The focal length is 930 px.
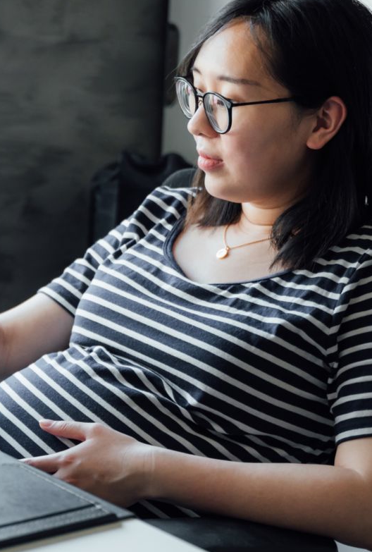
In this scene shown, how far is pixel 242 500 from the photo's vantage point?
3.65ft

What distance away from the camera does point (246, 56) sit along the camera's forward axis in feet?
4.29

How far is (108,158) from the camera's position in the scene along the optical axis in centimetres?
275

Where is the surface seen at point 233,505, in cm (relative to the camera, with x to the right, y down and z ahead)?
(6, 27, 111)

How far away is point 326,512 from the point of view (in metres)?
1.10

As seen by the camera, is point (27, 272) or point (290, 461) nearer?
point (290, 461)

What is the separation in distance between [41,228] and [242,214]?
130cm

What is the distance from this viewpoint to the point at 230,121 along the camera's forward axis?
131cm

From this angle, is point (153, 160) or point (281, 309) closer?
point (281, 309)

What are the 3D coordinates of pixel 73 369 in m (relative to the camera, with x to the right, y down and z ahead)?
(-0.16, 0.13, 1.33)

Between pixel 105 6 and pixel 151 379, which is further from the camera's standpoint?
pixel 105 6

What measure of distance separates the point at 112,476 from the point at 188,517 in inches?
5.5

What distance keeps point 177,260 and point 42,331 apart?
10.2 inches

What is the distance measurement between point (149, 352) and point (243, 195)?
0.27 meters

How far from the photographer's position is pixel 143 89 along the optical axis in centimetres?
275

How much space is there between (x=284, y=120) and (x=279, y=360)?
0.35 meters

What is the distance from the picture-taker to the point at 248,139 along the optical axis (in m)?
1.32

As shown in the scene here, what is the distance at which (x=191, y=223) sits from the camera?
1.52 m

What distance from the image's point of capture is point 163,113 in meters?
2.79

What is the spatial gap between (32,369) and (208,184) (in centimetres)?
38

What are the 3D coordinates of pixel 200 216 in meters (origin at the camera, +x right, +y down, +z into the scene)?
(0.02, -0.10, 1.51)
